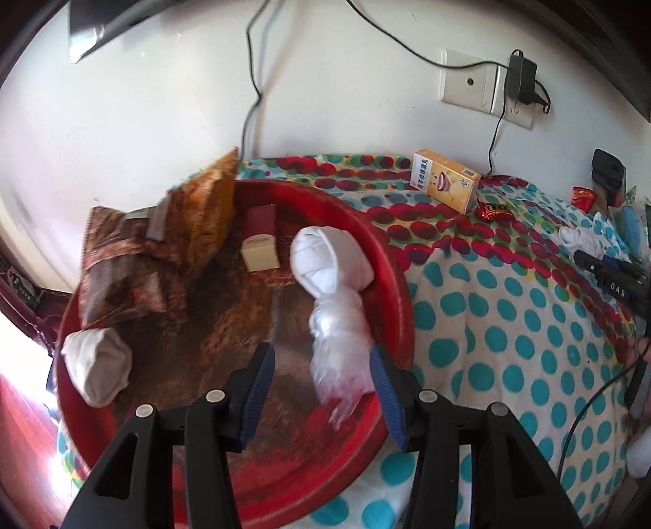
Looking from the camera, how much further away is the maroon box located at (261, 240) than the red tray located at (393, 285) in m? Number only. 0.043
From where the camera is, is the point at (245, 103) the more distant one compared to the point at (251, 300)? Yes
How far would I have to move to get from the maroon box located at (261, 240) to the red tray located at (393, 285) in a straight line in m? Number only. 0.114
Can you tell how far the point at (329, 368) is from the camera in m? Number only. 0.128
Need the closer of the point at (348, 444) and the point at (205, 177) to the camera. point at (348, 444)
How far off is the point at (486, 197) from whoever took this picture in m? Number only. 0.294
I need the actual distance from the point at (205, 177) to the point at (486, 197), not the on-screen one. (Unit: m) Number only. 0.363
